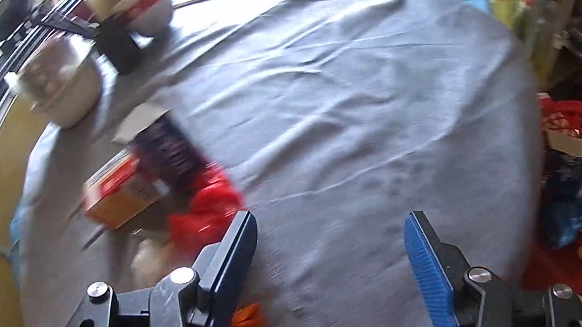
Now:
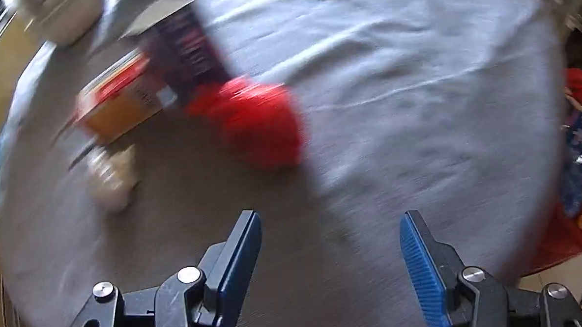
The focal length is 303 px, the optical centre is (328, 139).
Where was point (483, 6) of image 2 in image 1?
[452, 61]
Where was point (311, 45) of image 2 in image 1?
[284, 130]
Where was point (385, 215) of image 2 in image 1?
[354, 293]
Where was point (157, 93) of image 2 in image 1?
[153, 183]
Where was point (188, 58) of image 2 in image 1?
[170, 160]
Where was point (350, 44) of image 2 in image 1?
[320, 126]
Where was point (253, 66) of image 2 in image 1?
[233, 156]
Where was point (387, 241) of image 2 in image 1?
[356, 316]
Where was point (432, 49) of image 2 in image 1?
[399, 120]
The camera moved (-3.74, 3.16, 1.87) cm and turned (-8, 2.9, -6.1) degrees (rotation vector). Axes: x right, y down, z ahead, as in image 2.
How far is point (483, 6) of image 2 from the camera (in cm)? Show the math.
Match in image 1: (452, 61)
Lens distortion: too large to triangulate
Estimated depth ~ 26.7 cm
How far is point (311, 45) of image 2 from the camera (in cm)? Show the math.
Match in image 1: (284, 130)
Lens distortion: small
With the camera's turn undone = (284, 130) rotated by (8, -2.9, 6.1) degrees = (271, 81)
Disparity in x = 271 - 311 = -40 px
Pixels from centre = 271 - 328 = -57 px
Depth = (focal length * move right - pixels from centre * move ahead) / disparity = (303 * (-3.74) - (-57) * 1.87) / (-40) = (-1133.22 - (-106.59)) / (-40) = -1026.63 / (-40) = 25.7 cm
